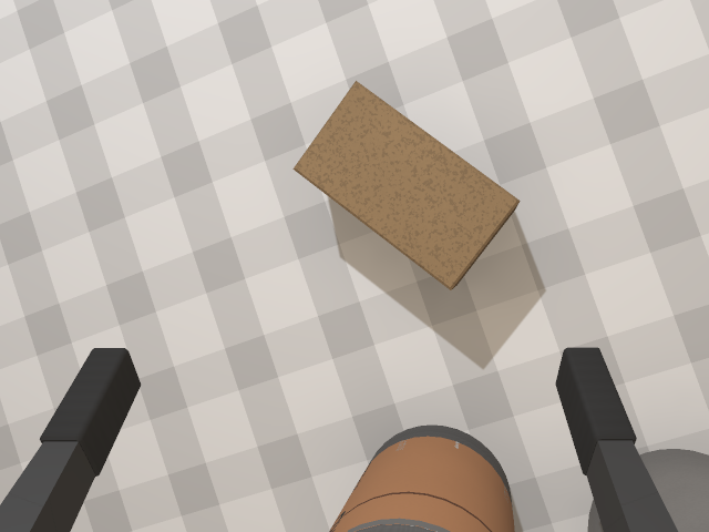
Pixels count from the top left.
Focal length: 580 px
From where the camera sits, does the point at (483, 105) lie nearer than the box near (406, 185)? nope
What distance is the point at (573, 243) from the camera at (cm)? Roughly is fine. ~21 centimetres
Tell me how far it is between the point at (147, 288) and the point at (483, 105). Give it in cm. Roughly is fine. ~16 centimetres
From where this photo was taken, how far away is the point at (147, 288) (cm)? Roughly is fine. ~25 centimetres
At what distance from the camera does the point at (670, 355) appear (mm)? ~203 millimetres
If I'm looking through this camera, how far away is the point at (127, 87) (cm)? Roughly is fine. ~25 centimetres
